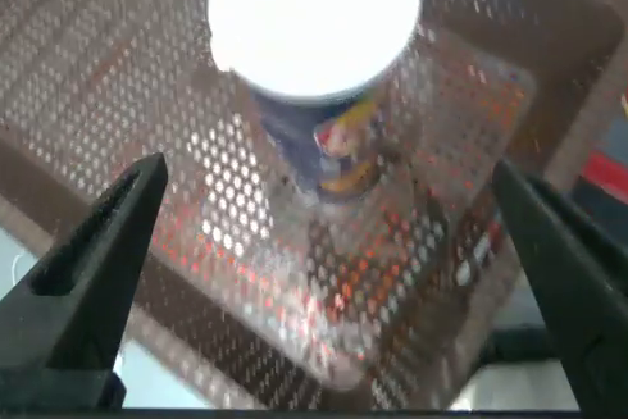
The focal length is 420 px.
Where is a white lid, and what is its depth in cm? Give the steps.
Position in the image: (314, 16)
Endpoints: (210, 28), (414, 28)
Size in pixels = 414 − 210 = 204 px
Physical size ≈ 7.2 cm
Distance from the camera = focal length × physical size / size in pixels = 420 × 7.2 / 204 = 14.8 cm
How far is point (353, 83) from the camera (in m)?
0.14
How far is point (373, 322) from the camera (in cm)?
31.8
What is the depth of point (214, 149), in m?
0.36
